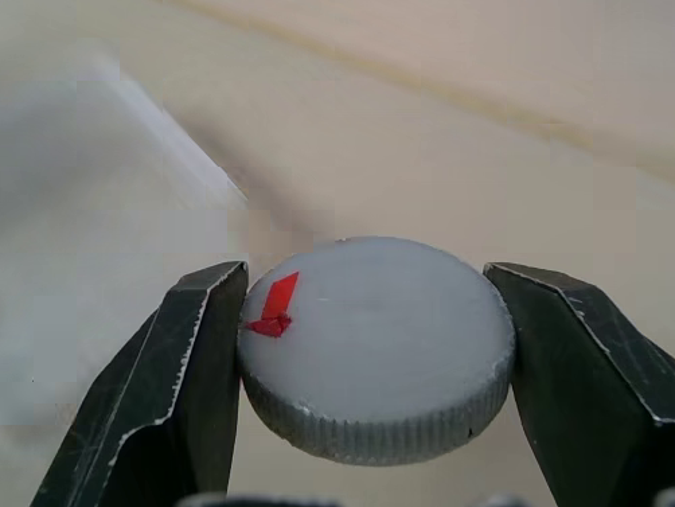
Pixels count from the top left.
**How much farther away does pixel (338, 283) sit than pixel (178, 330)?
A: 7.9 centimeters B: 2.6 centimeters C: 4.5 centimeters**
B

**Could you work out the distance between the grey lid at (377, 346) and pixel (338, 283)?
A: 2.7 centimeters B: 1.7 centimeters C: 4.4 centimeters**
B

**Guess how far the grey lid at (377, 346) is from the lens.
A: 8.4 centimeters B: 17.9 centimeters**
A

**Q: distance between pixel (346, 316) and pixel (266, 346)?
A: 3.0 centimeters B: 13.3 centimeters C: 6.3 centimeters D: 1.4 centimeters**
D

